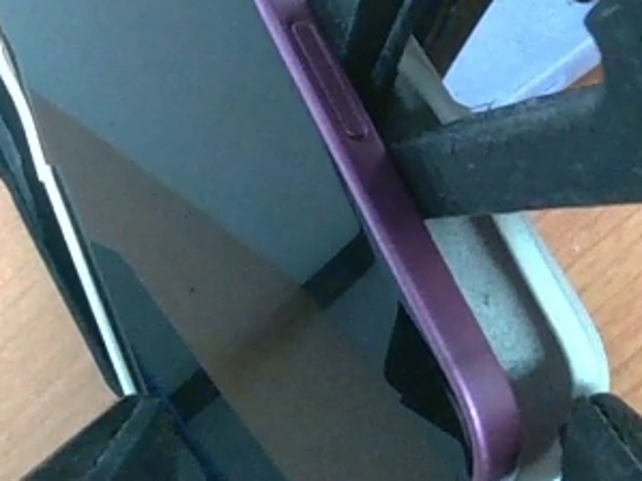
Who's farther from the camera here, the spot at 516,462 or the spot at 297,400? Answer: The spot at 297,400 is the farther one.
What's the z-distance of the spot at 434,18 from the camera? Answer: Around 10.9 cm.
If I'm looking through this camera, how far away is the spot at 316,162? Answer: 10.3 cm.
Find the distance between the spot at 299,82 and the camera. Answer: I'd estimate 10.2 cm.
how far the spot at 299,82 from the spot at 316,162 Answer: approx 1.0 cm
